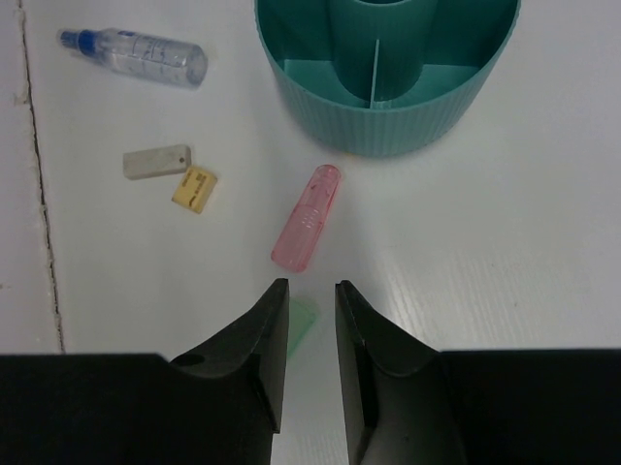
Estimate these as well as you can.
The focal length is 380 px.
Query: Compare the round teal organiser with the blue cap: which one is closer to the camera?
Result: round teal organiser
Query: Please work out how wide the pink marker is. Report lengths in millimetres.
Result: 25
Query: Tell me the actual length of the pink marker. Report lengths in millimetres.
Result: 84
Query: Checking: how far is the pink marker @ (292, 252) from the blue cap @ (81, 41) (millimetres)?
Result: 257
